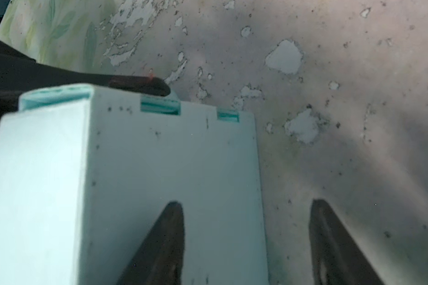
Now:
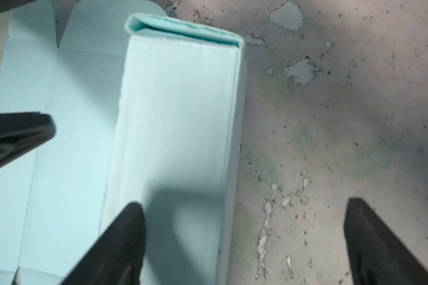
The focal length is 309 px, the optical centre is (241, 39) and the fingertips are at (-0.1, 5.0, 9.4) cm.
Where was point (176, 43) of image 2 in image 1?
[36, 112]
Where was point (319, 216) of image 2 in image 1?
out of view
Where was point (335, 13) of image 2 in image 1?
[338, 44]
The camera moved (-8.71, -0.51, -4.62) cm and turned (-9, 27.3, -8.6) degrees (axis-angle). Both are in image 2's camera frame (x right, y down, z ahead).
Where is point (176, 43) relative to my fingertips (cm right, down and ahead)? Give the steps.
Match in image 1: (36, 112)
Lens distortion: small
Corrected for the turn = (36, 112) rotated by (9, -27.3, 8.6) degrees = (-314, 26)
Shift in x = -314 − 176 = -490 px
Pixels from centre = -314 − 241 = -555 px
Depth = (focal length × move right − pixels from centre × move ahead) ÷ shift = (309 × (-8.71) − (-555) × (-4.62)) ÷ (-490) = (-2691.39 − 2564.1) ÷ (-490) = -5255.49 ÷ (-490) = 10.7 cm
Right of the camera = (x − centre x) × depth ÷ focal length = (176 − 241) × 10.7 ÷ 309 = -2.3 cm
Down from the camera = (y − centre y) × depth ÷ focal length = (43 − 39) × 10.7 ÷ 309 = 0.1 cm
Offset = (right, down, depth) − fingertips = (-2.3, 0.1, 10.7) − (-0.1, 5.0, 9.4) = (-2.2, -4.9, 1.3) cm
Would closing now pinch that exact spot? no
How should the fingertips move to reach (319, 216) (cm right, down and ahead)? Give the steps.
Match in image 1: out of view, so can't triangulate
Depth by eye ≈ 18.7 cm
Right of the camera ≈ 4.7 cm
Down from the camera ≈ 10.0 cm
Offset = (right, down, depth) − fingertips = (4.7, 10.0, 18.7) − (-0.1, 5.0, 9.4) = (4.8, 5.0, 9.3) cm
Would closing now pinch that exact spot? no
